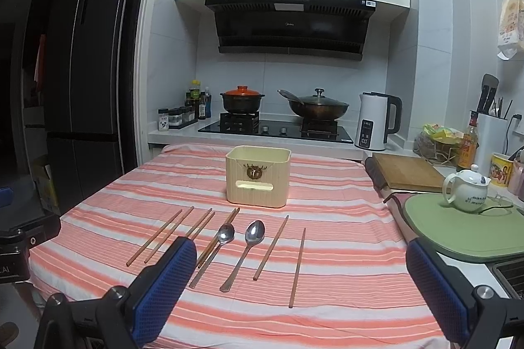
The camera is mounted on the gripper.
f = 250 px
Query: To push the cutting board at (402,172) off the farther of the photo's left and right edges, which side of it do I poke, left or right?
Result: right
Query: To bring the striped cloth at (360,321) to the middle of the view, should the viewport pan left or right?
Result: right
